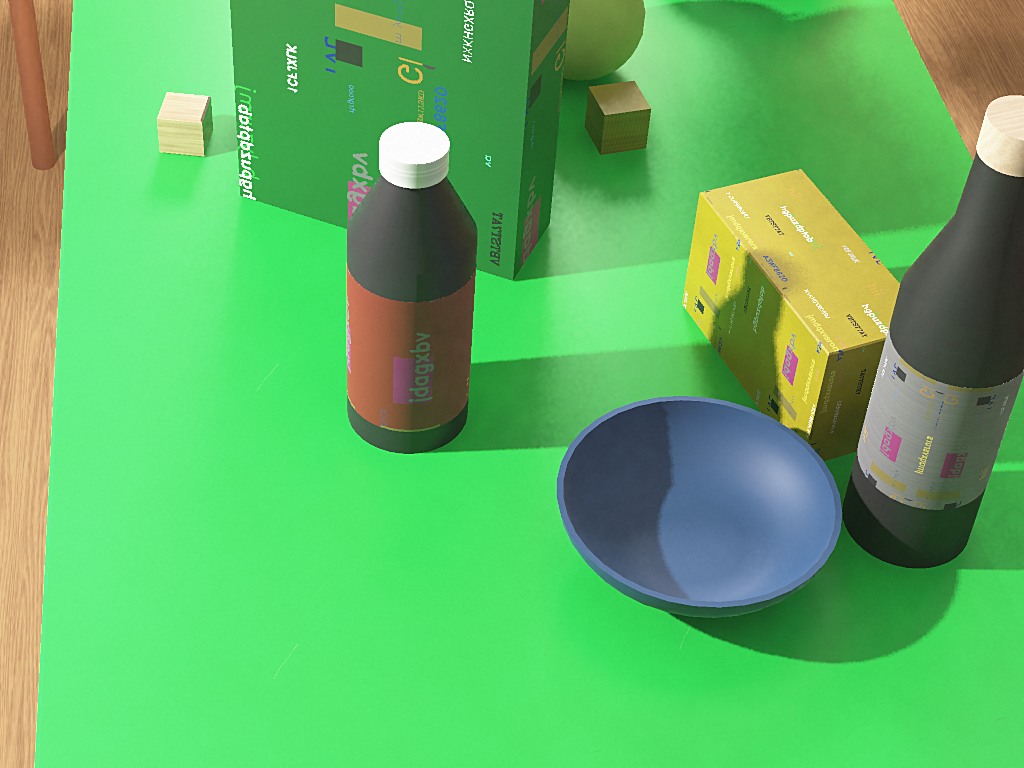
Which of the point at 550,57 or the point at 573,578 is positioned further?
the point at 550,57

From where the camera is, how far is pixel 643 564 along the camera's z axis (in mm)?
860

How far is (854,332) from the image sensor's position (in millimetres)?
875

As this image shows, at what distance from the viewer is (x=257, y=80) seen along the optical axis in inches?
38.62

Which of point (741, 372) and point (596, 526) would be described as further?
point (741, 372)

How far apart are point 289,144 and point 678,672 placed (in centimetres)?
36.0

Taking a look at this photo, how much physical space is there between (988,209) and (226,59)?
538mm

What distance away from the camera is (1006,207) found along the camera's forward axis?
74.7cm

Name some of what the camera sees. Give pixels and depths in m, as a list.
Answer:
- block (185,124): 1.048 m

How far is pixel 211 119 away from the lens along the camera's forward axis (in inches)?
42.20

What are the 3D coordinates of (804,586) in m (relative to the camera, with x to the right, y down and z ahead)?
(0.132, 0.091, 0.862)

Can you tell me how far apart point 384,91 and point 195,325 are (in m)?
0.15

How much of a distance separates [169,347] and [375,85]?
166 millimetres

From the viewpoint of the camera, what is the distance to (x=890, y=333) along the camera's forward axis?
2.671ft

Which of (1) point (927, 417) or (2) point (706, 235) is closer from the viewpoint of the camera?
(1) point (927, 417)

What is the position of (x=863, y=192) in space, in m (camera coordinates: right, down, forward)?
(0.198, -0.108, 1.074)

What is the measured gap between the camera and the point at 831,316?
0.88 metres

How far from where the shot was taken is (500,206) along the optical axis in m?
0.97
